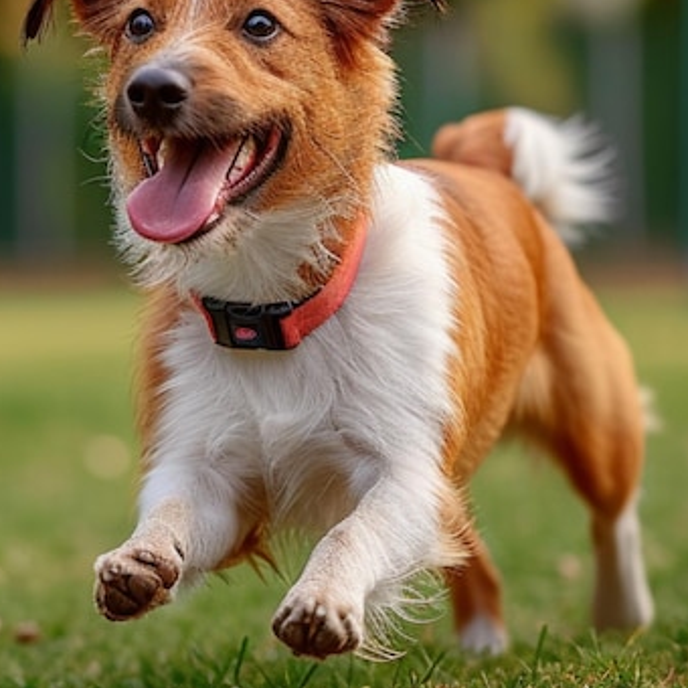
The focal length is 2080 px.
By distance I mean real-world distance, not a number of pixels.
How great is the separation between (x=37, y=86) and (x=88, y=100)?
875 inches

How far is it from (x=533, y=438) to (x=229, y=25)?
1535mm

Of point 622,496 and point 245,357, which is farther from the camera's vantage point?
point 622,496

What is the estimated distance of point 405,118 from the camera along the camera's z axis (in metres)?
4.81

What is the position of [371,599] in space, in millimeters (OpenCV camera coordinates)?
(54, 507, 4130)

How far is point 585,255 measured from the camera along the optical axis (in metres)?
27.0

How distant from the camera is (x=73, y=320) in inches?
699

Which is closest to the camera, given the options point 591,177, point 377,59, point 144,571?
point 144,571

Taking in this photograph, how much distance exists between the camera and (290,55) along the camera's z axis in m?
4.43

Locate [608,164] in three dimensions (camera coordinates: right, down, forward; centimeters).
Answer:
(76, -52, 601)

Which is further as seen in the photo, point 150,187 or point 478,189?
point 478,189

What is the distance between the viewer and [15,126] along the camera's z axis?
27.3m

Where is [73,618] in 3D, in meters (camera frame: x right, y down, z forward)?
(-0.73, 0.74, 5.60)

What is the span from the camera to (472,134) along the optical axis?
5.78 meters

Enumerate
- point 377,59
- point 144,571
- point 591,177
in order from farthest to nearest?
point 591,177, point 377,59, point 144,571

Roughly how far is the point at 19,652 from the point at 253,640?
0.60 metres

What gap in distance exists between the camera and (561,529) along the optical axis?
23.2 ft

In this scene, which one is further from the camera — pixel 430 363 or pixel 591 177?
pixel 591 177

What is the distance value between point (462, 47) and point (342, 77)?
77.3 feet

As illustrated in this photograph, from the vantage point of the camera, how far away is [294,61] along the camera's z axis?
14.5 ft

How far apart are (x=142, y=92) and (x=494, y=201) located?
1.29 m

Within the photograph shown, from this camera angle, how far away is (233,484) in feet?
14.5

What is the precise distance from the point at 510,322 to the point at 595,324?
62 cm
